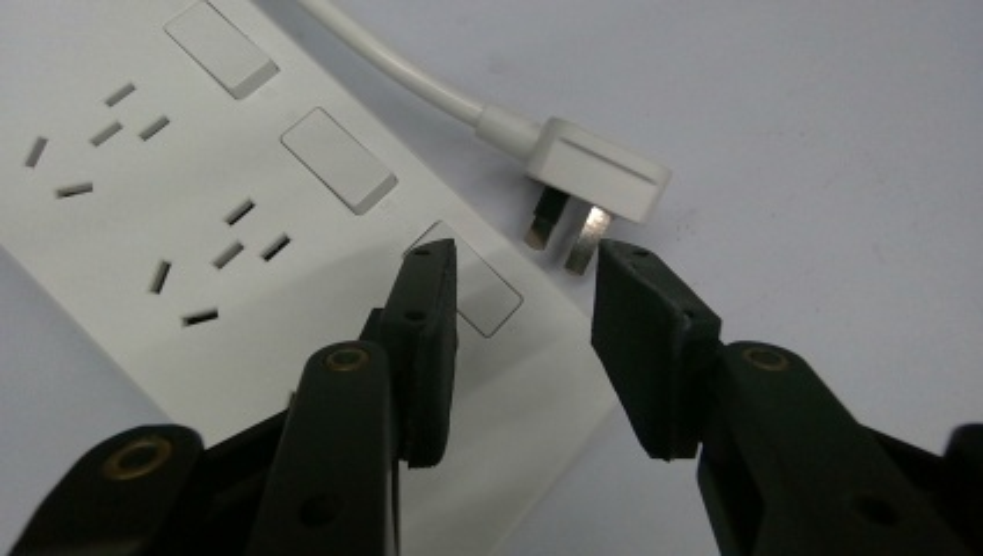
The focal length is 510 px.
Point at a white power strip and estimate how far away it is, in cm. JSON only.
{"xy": [195, 225], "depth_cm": 12.1}
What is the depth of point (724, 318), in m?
0.156
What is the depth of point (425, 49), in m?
0.165
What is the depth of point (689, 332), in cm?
7.5
